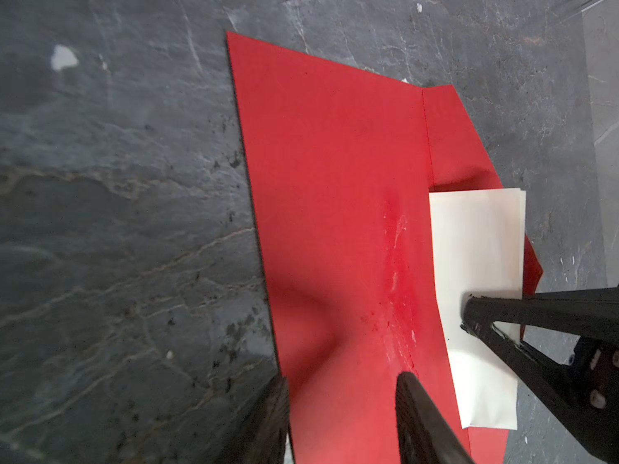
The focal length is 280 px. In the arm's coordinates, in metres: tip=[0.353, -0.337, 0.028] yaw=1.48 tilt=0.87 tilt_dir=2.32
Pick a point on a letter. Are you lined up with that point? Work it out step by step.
Letter: at (478, 240)
Going straight down, the gripper lands at: (316, 383)
Offset right in the image ≈ 0.089 m
Offset up in the image ≈ 0.054 m
Image right, in the arm's axes = (cos(yaw), sin(yaw)) = (cos(1.48), sin(1.48)) = (0.091, 0.996)
Image up, in the arm's axes = (-sin(yaw), cos(yaw)) = (-0.996, 0.091)
Move = offset right × image right + offset up × image up = 0.089 × (0.091, 0.996) + 0.054 × (-0.996, 0.091) = (-0.046, 0.094) m
Target = tip + move = (0.353, -0.337) + (-0.046, 0.094) = (0.307, -0.243) m
Length of the move = √((-0.046)² + 0.094²) = 0.105 m
Lined up (within 0.02 m)? 0.105 ≥ 0.02, so no
